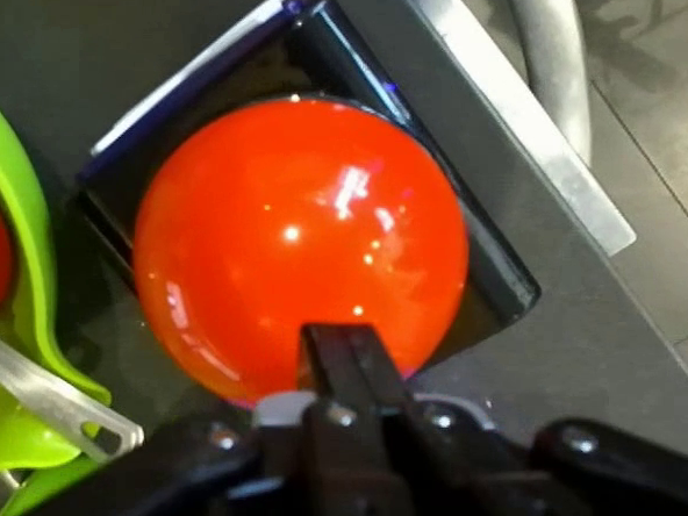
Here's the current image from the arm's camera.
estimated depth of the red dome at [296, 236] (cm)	19.4
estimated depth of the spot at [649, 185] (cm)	125.3
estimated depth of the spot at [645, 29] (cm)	117.9
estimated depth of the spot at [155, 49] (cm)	29.7
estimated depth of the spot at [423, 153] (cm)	21.6
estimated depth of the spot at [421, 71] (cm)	30.4
